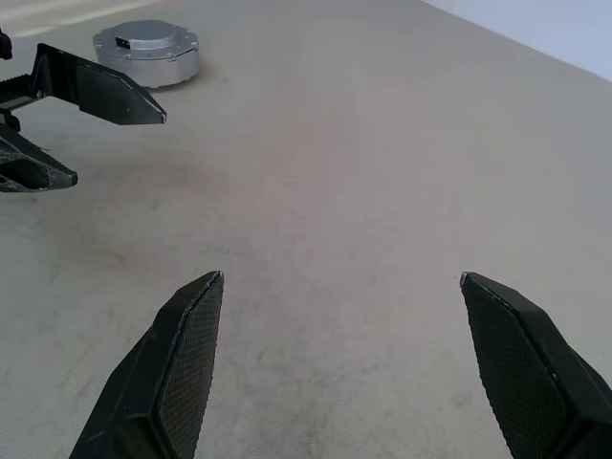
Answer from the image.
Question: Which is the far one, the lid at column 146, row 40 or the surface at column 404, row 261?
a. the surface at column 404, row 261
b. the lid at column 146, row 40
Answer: b

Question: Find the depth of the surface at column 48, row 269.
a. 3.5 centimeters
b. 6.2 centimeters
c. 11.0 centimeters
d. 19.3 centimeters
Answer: d

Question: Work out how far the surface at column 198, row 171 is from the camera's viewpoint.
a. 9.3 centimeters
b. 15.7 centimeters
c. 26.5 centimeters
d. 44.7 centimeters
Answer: c

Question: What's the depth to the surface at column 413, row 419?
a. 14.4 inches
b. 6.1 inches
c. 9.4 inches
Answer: b

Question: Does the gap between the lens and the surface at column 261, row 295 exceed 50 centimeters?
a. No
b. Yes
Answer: a

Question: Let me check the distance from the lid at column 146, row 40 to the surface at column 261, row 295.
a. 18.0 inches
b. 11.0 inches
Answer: b

